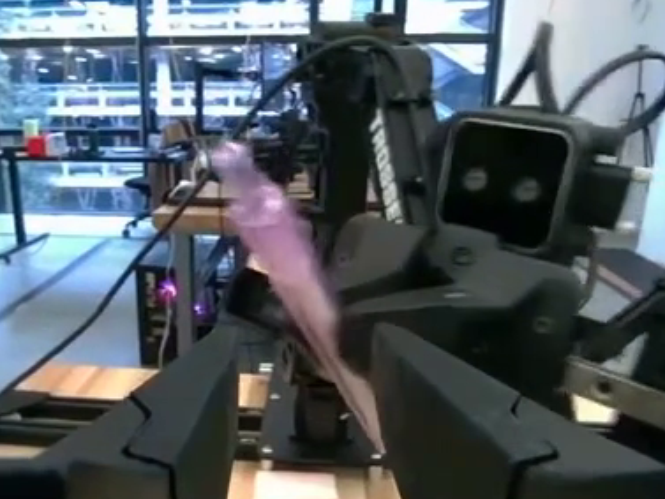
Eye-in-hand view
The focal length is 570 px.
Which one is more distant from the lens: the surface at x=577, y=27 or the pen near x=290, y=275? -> surface at x=577, y=27
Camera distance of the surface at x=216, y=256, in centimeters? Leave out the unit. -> 274.1
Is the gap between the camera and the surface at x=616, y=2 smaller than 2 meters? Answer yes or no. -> no
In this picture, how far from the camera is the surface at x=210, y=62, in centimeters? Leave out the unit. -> 386.6
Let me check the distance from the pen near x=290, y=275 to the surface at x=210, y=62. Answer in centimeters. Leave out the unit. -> 405.9
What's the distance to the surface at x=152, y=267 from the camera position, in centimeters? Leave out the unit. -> 251.7
